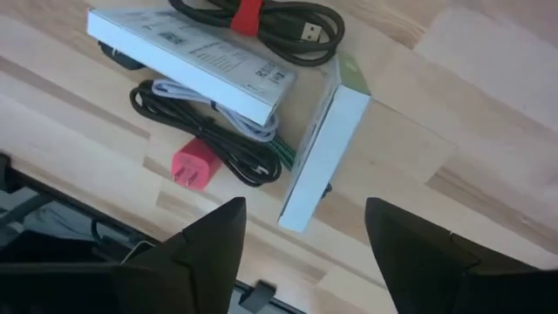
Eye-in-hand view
Query: In an upside-down mirrored copy of this picture, flipped only top to bottom, which half holds the part of the flat white box at (193, 60): right or left?
Result: Left.
Query: Would panning the wrist camera slightly left bring the pink block at (193, 167) nearer the image centre?
Result: Yes.
